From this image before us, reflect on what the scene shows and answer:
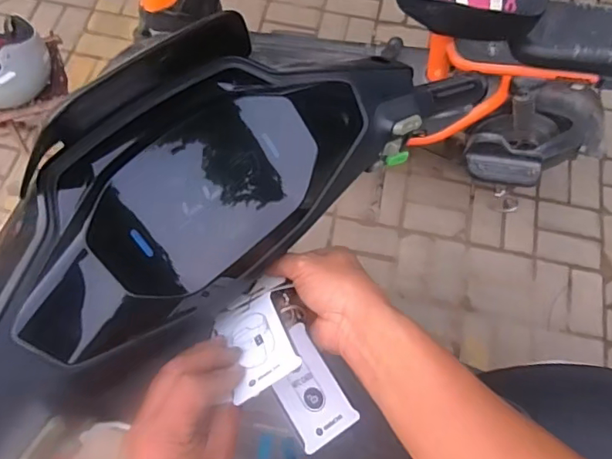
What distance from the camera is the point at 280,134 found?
0.395m

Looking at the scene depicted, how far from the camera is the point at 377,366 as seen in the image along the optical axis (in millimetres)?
352

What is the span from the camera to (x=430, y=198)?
1.545m

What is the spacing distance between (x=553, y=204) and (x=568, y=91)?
500mm

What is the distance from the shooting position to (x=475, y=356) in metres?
1.364

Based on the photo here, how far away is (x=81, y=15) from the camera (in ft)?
6.007

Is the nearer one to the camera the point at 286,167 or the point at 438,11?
the point at 286,167

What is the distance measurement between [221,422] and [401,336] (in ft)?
0.435

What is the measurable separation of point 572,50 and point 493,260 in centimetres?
63.3

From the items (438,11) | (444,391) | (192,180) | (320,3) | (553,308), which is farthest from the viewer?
(320,3)

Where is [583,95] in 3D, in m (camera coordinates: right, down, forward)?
(0.622, -0.302, 1.160)

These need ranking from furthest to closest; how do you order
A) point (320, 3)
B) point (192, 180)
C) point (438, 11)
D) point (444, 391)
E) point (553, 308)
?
point (320, 3)
point (553, 308)
point (438, 11)
point (192, 180)
point (444, 391)

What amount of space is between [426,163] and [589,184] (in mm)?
500

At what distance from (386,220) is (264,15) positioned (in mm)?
895

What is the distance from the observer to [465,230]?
1519 millimetres

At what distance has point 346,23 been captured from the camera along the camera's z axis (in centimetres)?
180.2

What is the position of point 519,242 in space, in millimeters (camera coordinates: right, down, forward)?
(624, 38, 1511)

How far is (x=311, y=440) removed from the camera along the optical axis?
0.362 m

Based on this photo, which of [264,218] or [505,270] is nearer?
[264,218]

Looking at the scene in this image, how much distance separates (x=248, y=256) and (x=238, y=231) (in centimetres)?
2.0

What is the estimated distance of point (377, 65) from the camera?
0.449 metres

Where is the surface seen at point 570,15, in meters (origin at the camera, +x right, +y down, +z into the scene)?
(0.536, -0.433, 1.048)

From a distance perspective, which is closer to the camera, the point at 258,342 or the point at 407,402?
the point at 407,402
